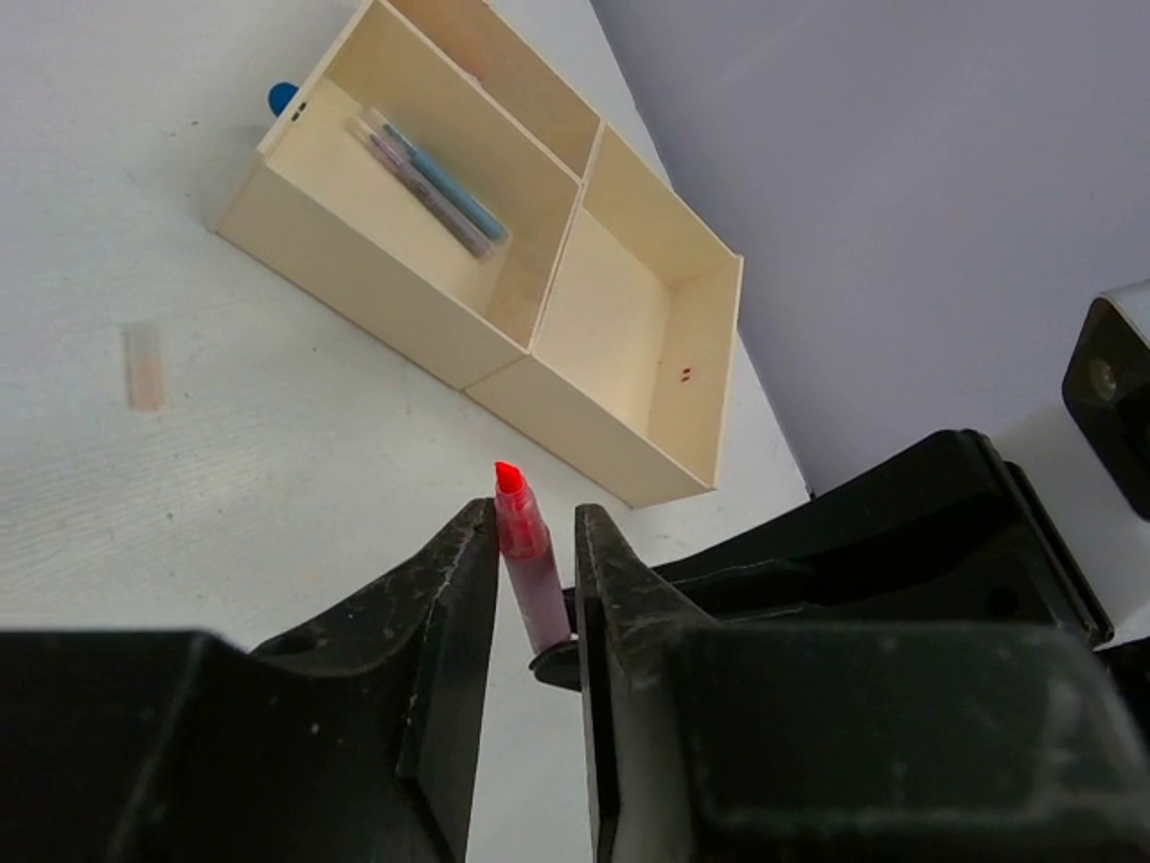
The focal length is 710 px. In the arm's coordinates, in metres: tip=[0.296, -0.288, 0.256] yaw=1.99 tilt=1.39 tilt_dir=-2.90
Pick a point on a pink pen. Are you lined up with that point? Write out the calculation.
Pink pen: pixel (525, 538)
Spot straight below the gripper: (536, 517)
Error right in the picture ≈ -0.005 m
Error up in the picture ≈ -0.006 m
Picture right, in the arm's axes = (cos(yaw), sin(yaw)) = (cos(1.99), sin(1.99)) = (-0.407, 0.913)
Picture up, in the arm's axes = (-sin(yaw), cos(yaw)) = (-0.913, -0.407)
Move = error right * picture right + error up * picture up = -0.005 * (-0.407, 0.913) + (-0.006) * (-0.913, -0.407) = (0.008, -0.002) m
Target = tip + move = (0.296, -0.288) + (0.008, -0.002) = (0.304, -0.290) m
Distance to move = sqrt(0.008^2 + (-0.002)^2) = 0.008 m
Lined up (within 0.02 m)? 0.008 < 0.02, so yes
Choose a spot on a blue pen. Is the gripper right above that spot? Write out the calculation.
Blue pen: pixel (424, 162)
Spot straight below the gripper: (536, 517)
Error right in the picture ≈ 0.073 m (measured parallel to the ground, though from here the point appears left of the landing spot)
Error up in the picture ≈ 0.311 m
Picture right, in the arm's axes = (cos(yaw), sin(yaw)) = (cos(1.99), sin(1.99)) = (-0.407, 0.913)
Picture up, in the arm's axes = (-sin(yaw), cos(yaw)) = (-0.913, -0.407)
Move = error right * picture right + error up * picture up = 0.073 * (-0.407, 0.913) + 0.311 * (-0.913, -0.407) = (-0.314, -0.060) m
Target = tip + move = (0.296, -0.288) + (-0.314, -0.060) = (-0.018, -0.348) m
Distance to move = sqrt((-0.314)^2 + (-0.060)^2) = 0.320 m
Lined up (within 0.02 m)? 0.320 >= 0.02, so no
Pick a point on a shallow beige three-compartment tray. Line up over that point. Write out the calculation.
Shallow beige three-compartment tray: pixel (588, 333)
Spot straight below the gripper: (536, 517)
Error right in the picture ≈ 0.231 m
Error up in the picture ≈ 0.254 m
Picture right, in the arm's axes = (cos(yaw), sin(yaw)) = (cos(1.99), sin(1.99)) = (-0.407, 0.913)
Picture up, in the arm's axes = (-sin(yaw), cos(yaw)) = (-0.913, -0.407)
Move = error right * picture right + error up * picture up = 0.231 * (-0.407, 0.913) + 0.254 * (-0.913, -0.407) = (-0.326, 0.108) m
Target = tip + move = (0.296, -0.288) + (-0.326, 0.108) = (-0.030, -0.180) m
Distance to move = sqrt((-0.326)^2 + 0.108^2) = 0.343 m
Already lined up (within 0.02 m)? 0.343 >= 0.02, so no
